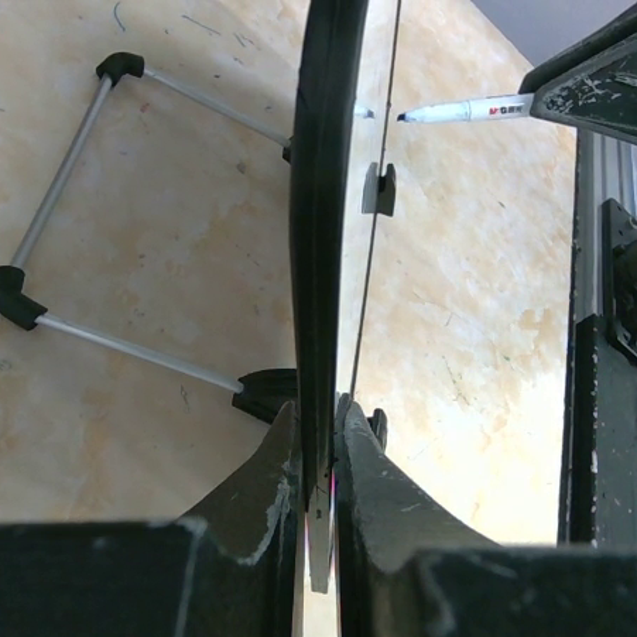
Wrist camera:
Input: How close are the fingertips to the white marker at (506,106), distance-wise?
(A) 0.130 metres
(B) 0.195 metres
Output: B
